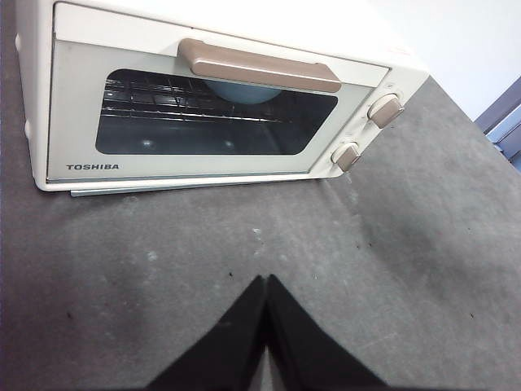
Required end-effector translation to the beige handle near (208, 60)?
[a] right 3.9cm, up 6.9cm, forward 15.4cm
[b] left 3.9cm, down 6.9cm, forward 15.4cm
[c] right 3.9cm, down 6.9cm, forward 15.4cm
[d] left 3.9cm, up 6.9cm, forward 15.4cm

d

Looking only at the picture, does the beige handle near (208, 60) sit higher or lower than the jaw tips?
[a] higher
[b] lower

a

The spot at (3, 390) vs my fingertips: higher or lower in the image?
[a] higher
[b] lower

b

